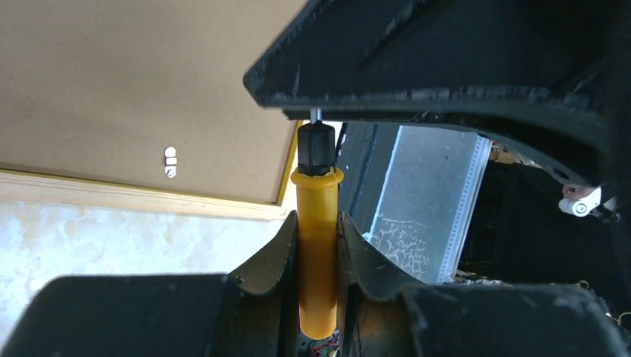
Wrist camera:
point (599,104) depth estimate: 68 millimeters
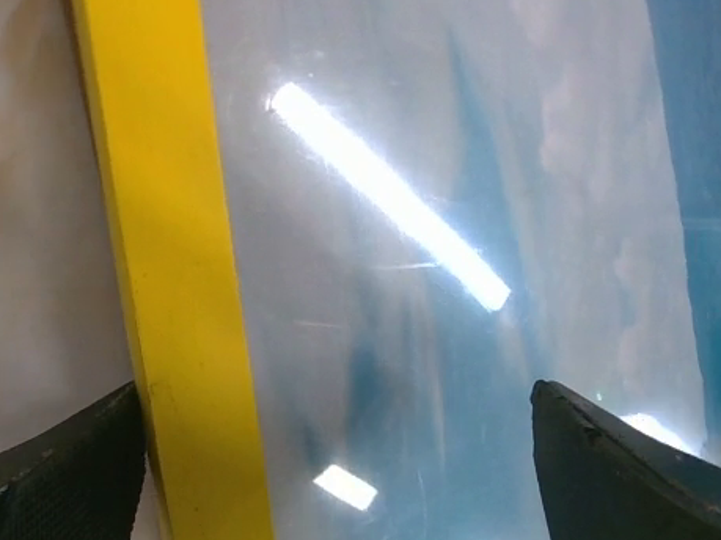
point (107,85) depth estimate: 122 millimeters
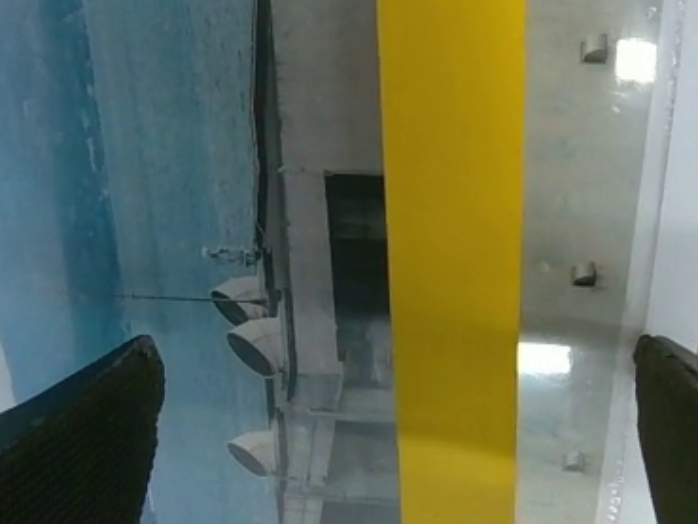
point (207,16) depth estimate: 135 millimeters
